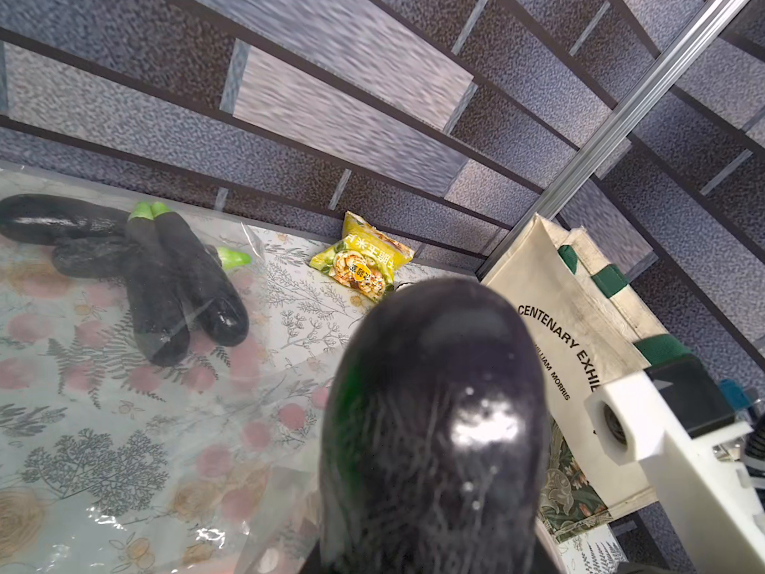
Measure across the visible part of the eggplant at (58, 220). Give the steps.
Physical size ≈ 4.2 cm
Endpoints: (56, 244), (61, 196)
Apparent size = √((61 − 56)² + (244 − 196)²) = 48 px
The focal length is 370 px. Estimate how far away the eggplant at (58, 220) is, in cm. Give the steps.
Distance from the camera = focal length × physical size / apparent size = 370 × 4.2 / 48 = 32.4 cm
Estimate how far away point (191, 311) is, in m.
0.351
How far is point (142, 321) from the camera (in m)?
0.321
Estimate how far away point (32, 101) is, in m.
0.371
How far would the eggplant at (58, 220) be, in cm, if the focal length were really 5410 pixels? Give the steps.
Distance from the camera = focal length × physical size / apparent size = 5410 × 4.2 / 48 = 473.4 cm
